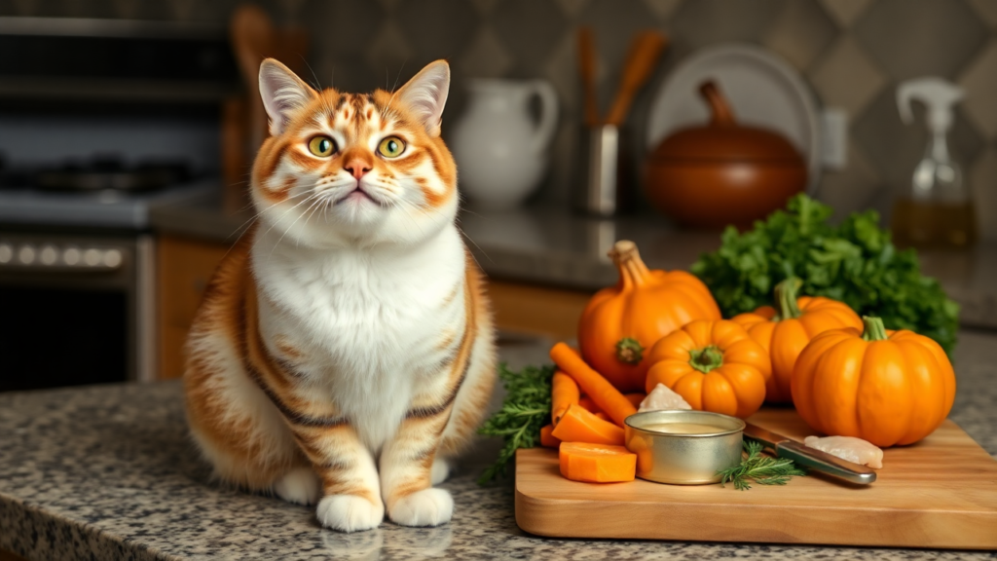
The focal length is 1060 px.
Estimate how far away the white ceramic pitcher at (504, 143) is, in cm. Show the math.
Endpoints: (504, 78), (504, 209)
Physical size ~ 34.8 cm
Apparent size = 209 - 78 = 131 px
Distance from the camera = focal length * physical size / apparent size = 1060 * 34.8 / 131 = 281.6 cm
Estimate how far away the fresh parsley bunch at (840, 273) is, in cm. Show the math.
Endpoints: (690, 267), (958, 314)
Physical size ~ 33.2 cm
Apparent size = sqrt((958 - 690)**2 + (314 - 267)**2) = 272 px
Distance from the camera = focal length * physical size / apparent size = 1060 * 33.2 / 272 = 129.4 cm
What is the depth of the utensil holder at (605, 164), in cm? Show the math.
Endpoints: (606, 123), (600, 216)
Physical size ~ 24.5 cm
Apparent size = sqrt((606 - 600)**2 + (216 - 123)**2) = 93 px
Distance from the camera = focal length * physical size / apparent size = 1060 * 24.5 / 93 = 279.2 cm
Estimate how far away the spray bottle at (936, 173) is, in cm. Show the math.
Endpoints: (934, 77), (933, 247)
Physical size ~ 36.5 cm
Apparent size = sqrt((934 - 933)**2 + (247 - 77)**2) = 170 px
Distance from the camera = focal length * physical size / apparent size = 1060 * 36.5 / 170 = 227.6 cm
